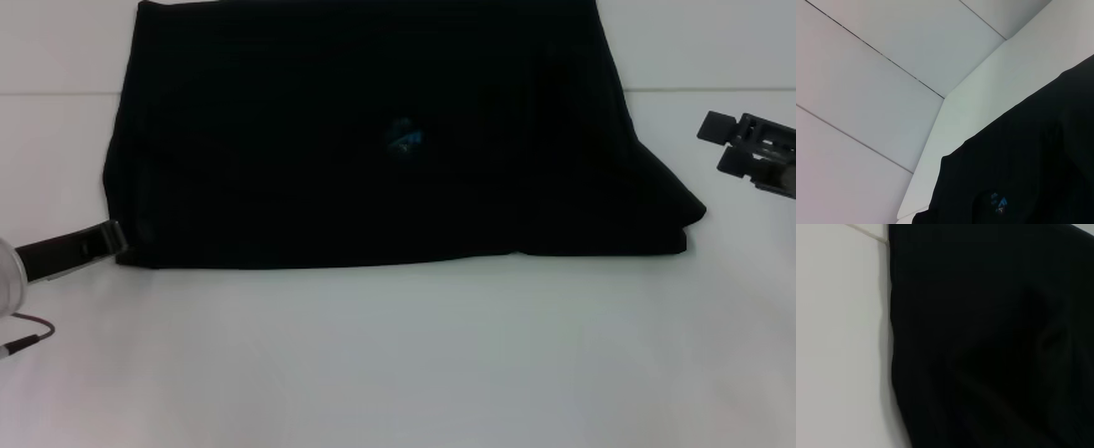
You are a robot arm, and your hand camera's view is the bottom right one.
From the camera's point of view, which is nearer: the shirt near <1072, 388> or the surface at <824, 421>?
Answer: the surface at <824, 421>
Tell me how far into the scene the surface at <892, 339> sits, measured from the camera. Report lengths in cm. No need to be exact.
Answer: 26cm
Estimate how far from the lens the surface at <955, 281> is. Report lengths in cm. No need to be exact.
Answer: 32cm
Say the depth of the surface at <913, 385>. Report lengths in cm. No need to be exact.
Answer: 24cm
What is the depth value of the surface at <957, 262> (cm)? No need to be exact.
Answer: 34cm
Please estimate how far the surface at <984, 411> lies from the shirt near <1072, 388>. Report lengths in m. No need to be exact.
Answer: 0.08m
